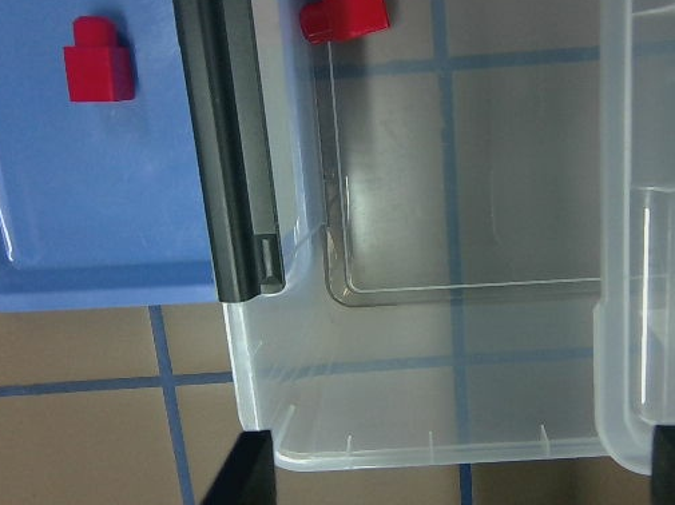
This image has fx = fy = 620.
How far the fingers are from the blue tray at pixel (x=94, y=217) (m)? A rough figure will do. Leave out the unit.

0.40

